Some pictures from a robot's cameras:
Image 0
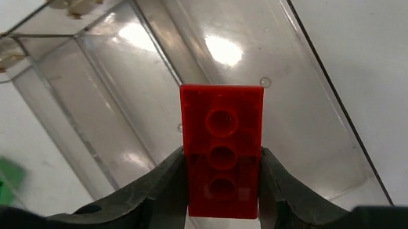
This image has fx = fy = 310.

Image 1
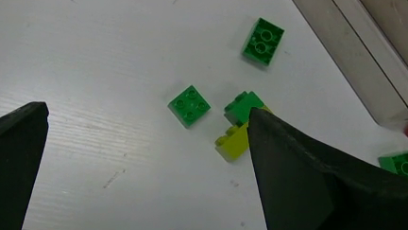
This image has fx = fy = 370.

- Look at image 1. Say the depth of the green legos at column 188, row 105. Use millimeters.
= 384
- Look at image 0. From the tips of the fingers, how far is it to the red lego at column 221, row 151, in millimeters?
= 19
